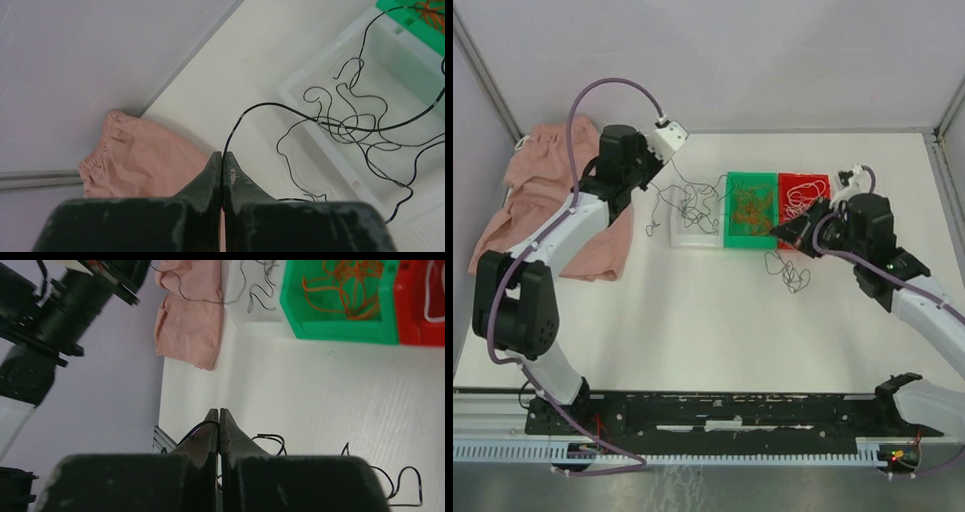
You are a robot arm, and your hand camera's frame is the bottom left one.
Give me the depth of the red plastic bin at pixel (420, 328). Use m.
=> The camera is 0.195m from the red plastic bin at pixel (420, 328).
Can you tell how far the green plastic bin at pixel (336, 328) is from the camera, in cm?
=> The camera is 25.7cm from the green plastic bin at pixel (336, 328).
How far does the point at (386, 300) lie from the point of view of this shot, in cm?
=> The point at (386, 300) sits about 19.3cm away.
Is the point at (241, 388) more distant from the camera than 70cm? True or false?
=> False
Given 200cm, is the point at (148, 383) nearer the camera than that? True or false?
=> True
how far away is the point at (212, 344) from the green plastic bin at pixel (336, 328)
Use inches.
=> 12.0in
